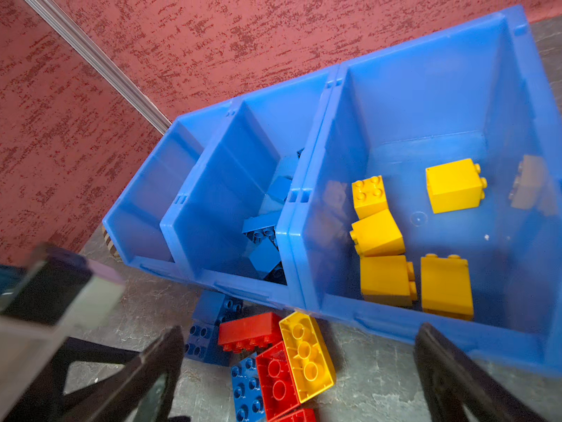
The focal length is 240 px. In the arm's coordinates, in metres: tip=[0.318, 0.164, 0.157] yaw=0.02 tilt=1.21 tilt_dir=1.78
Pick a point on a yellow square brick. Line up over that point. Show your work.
Yellow square brick: at (368, 192)
Going straight down, the gripper lands at: (376, 383)
Offset right in the picture ≈ 0.034 m, after correcting for the viewing angle (in raw pixels, the point is left of the landing spot)
Offset up in the picture ≈ 0.145 m
Picture right, in the arm's axes = (cos(yaw), sin(yaw)) = (cos(0.02), sin(0.02)) = (1.000, 0.020)
Picture up, in the arm's axes = (-sin(yaw), cos(yaw)) = (-0.020, 1.000)
Move = offset right × picture right + offset up × picture up = 0.034 × (1.000, 0.020) + 0.145 × (-0.020, 1.000) = (0.031, 0.146) m
Target = tip + move = (0.318, 0.164) + (0.031, 0.146) = (0.349, 0.310) m
Distance to move = √(0.031² + 0.146²) = 0.149 m
Lined up already (within 0.02 m)? 0.149 ≥ 0.02, so no
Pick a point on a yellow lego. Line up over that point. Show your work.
Yellow lego: at (455, 185)
Going straight down, the gripper lands at: (376, 383)
Offset right in the picture ≈ 0.109 m
Offset up in the picture ≈ 0.132 m
Picture right, in the arm's axes = (cos(yaw), sin(yaw)) = (cos(0.02), sin(0.02)) = (1.000, 0.020)
Picture up, in the arm's axes = (-sin(yaw), cos(yaw)) = (-0.020, 1.000)
Move = offset right × picture right + offset up × picture up = 0.109 × (1.000, 0.020) + 0.132 × (-0.020, 1.000) = (0.106, 0.134) m
Target = tip + move = (0.318, 0.164) + (0.106, 0.134) = (0.424, 0.298) m
Distance to move = √(0.106² + 0.134²) = 0.171 m
Lined up already (within 0.02 m)? 0.171 ≥ 0.02, so no
